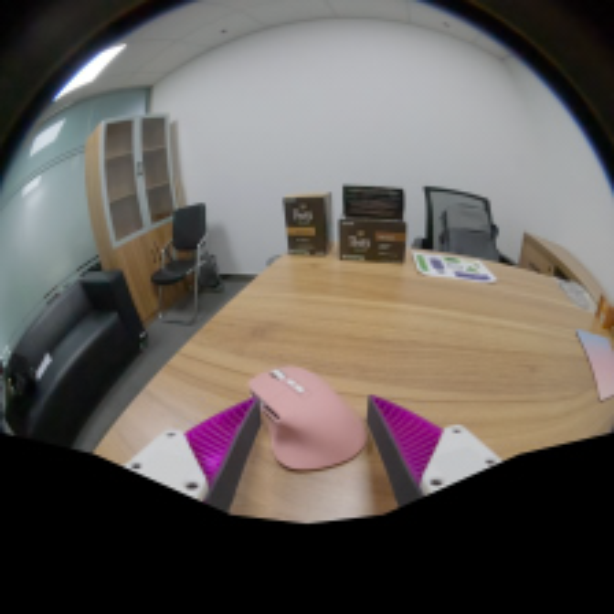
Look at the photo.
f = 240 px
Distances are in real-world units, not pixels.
What's the length of the vector from pixel (363, 442) to pixel (228, 472)? 0.14 m
I'd like the distance from the camera to pixel (206, 289). 2.28 m
Along the viewing direction, how far away is pixel (149, 267)? 1.75 m
How far into the scene is pixel (363, 442), counting from the camera? 0.18 m
is pixel (418, 453) closer than 0.04 m to the camera No
